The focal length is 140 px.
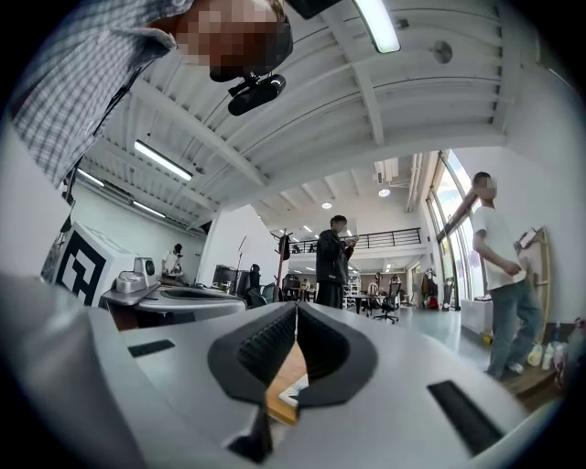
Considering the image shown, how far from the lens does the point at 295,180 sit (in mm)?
2090

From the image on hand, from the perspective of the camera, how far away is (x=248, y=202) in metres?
2.872

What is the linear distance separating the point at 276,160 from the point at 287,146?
1.094ft

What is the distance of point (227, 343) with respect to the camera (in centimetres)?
5.2

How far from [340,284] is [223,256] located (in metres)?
2.973

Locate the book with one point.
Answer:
(296,391)

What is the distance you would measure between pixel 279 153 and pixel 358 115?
1.210m

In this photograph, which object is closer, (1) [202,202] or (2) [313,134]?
(2) [313,134]

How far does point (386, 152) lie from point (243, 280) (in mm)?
4097

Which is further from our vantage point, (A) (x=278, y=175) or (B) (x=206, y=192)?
(B) (x=206, y=192)

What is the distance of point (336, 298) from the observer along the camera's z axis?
1414 mm

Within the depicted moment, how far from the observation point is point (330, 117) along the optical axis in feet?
4.409

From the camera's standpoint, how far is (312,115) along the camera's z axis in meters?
1.330

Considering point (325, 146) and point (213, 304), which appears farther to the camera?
point (325, 146)

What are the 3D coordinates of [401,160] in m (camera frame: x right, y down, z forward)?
(3.665, -2.608, 3.811)

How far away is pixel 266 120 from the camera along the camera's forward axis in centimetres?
143.6

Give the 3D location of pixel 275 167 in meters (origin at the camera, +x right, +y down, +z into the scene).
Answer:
(-0.365, -1.158, 2.198)

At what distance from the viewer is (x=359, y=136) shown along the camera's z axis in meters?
1.503
